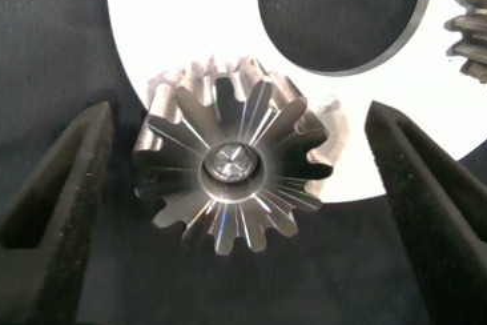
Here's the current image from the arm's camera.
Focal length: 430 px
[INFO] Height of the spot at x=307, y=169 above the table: 4 centimeters
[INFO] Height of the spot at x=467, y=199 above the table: 6 centimeters
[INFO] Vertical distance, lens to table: 14 centimeters
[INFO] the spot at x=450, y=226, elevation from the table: 7 centimeters
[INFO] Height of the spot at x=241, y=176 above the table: 3 centimeters
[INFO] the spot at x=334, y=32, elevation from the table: 0 centimeters
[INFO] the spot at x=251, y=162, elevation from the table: 3 centimeters
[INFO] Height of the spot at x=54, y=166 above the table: 5 centimeters
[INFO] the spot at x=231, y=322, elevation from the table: 0 centimeters
